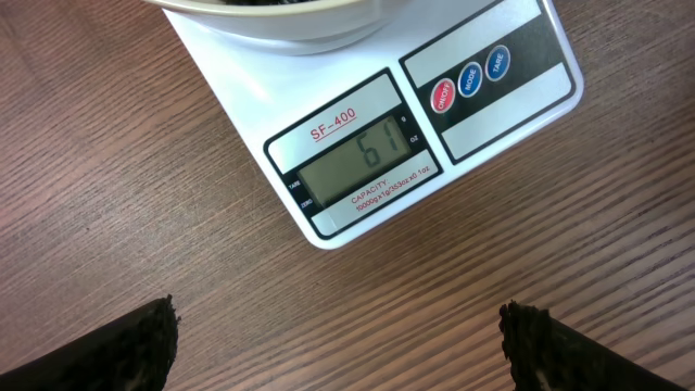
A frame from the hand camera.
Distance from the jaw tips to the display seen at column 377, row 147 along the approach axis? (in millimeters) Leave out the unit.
86
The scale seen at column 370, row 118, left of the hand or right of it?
right
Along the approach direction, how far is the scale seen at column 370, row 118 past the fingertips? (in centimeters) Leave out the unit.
9.0
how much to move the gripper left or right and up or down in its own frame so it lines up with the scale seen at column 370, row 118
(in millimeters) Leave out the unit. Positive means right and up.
[11, 33]
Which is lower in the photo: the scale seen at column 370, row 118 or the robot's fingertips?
The robot's fingertips
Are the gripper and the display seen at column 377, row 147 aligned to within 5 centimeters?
Yes
